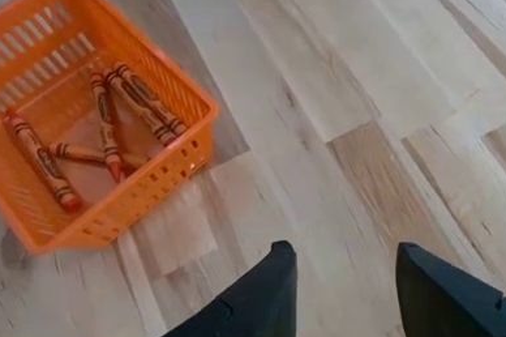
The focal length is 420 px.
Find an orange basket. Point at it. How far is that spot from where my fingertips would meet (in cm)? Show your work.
Where the fingertips would meet: pixel (354, 260), depth ≈ 10.9 cm
Orange basket: pixel (16, 63), depth ≈ 26.9 cm
Forward = object depth - fingertip depth = 26.9 - 10.9 = 16.0 cm
Right of the fingertips ≈ -20.2 cm
Down from the fingertips ≈ -9.9 cm
Distance = √(forward² + right² + down²) = √(16.0² + (-20.2)² + (-9.9)²) = 27.6 cm
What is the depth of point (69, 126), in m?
0.281
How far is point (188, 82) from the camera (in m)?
0.224
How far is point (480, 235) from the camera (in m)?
0.250
